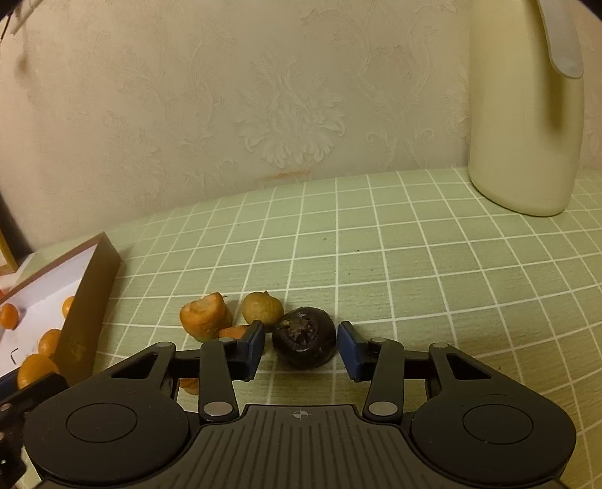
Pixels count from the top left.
The z-distance from the camera to point x=396, y=368 is 7.6 cm.
Point x=379, y=201 sits 28.0 cm from the camera.
The camera is separated from point x=321, y=340 by 15.4 cm.
Point x=405, y=194 sits deeper in the scene than point x=403, y=363, by 20.1 cm.
The estimated distance from point x=324, y=299 to point x=396, y=368 is 12.6 cm.
The distance from the camera to point x=324, y=299 is 20.1 cm.
Taking depth into account, point x=321, y=340 and point x=379, y=201 are 17.9 cm apart.
